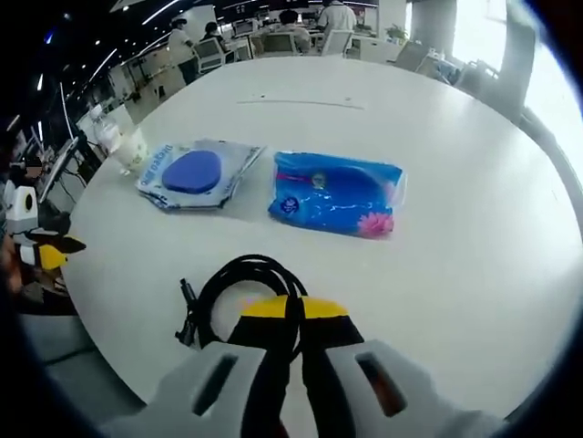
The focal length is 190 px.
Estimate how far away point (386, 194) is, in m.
0.181
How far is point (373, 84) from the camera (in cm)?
42.7
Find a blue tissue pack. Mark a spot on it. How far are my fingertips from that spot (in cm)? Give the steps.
Where the fingertips would meet: pixel (311, 294), depth: about 12.8 cm
Blue tissue pack: pixel (341, 195), depth: about 19.3 cm
Forward = object depth - fingertip depth = 19.3 - 12.8 = 6.5 cm
Right of the fingertips: about 3.5 cm
Down from the fingertips: about -7.5 cm
Straight-line distance = sqrt(forward^2 + right^2 + down^2) = sqrt(6.5^2 + 3.5^2 + (-7.5)^2) = 10.5 cm
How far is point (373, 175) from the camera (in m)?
0.182
